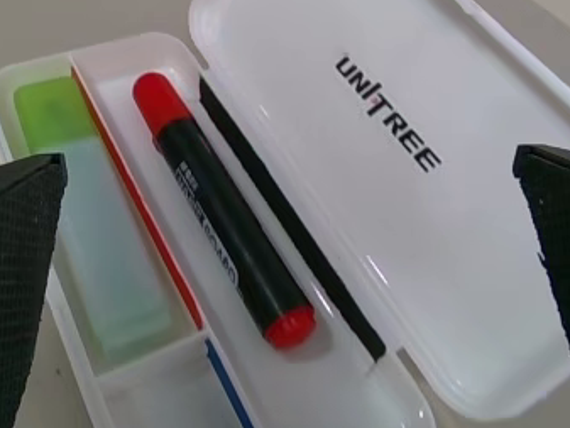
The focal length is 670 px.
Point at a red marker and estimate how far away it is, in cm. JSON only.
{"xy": [269, 290], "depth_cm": 22.0}
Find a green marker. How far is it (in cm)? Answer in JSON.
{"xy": [126, 301], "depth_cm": 22.8}
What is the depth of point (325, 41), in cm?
23.1
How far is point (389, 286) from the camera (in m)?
0.215
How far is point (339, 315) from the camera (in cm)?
23.1
